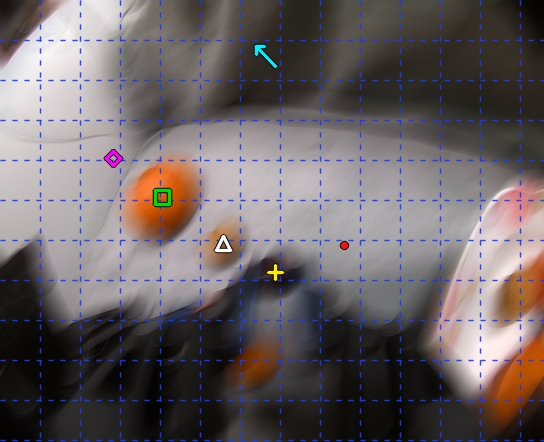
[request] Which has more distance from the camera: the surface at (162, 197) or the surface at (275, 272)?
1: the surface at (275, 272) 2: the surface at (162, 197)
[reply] 2
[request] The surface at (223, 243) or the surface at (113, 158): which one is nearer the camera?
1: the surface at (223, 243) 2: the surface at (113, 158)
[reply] 1
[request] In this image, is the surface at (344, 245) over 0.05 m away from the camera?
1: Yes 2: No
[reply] 1
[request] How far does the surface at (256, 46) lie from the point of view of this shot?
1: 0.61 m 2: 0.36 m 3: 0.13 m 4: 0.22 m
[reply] 3
